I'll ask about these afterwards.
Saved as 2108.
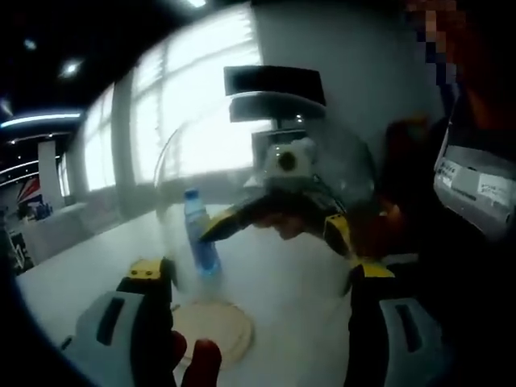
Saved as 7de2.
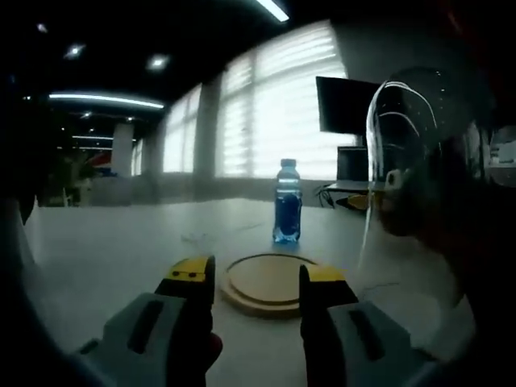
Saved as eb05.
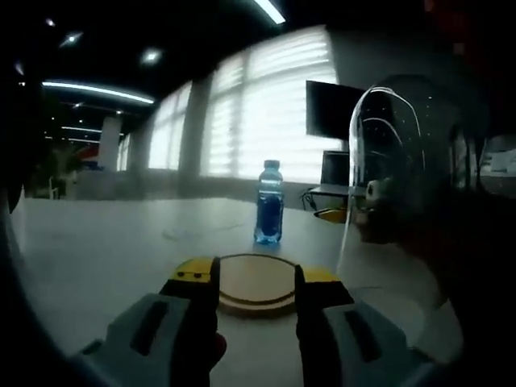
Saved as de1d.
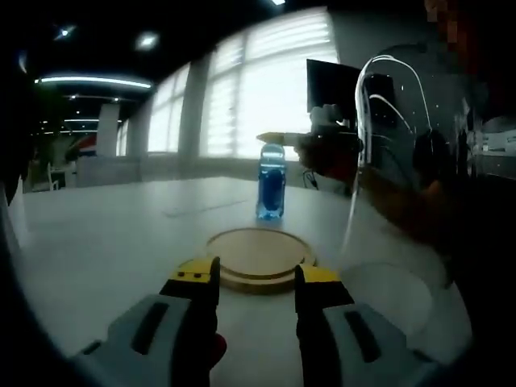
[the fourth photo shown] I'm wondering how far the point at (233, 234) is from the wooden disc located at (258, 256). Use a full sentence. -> Taking depth into account, the wooden disc located at (258, 256) and the point at (233, 234) are 8 cm apart.
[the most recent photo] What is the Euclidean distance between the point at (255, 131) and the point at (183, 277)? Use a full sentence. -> The distance separating the point at (255, 131) and the point at (183, 277) is roughly 169 cm.
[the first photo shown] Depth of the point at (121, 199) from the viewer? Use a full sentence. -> Relative to the camera, the point at (121, 199) sits at a depth of 188 cm.
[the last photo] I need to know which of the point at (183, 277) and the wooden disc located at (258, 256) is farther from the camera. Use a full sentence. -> Comparing the point at (183, 277) with the wooden disc located at (258, 256), the object at greater depth is the wooden disc located at (258, 256).
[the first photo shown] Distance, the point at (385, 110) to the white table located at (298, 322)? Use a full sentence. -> The 3D distance between the point at (385, 110) and the white table located at (298, 322) comes to 139 cm.
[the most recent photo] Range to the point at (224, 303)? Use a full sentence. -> Looking through the camera, the point at (224, 303) is about 14 cm away.
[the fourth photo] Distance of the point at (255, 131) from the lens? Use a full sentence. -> The point at (255, 131) lies at roughly 165 cm from the camera.
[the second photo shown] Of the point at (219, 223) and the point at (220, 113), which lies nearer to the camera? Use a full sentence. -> Depth-wise, of the point at (219, 223) and the point at (220, 113), the nearer is the point at (219, 223).
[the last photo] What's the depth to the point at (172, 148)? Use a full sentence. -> Relative to the camera, the point at (172, 148) sits at a depth of 257 cm.
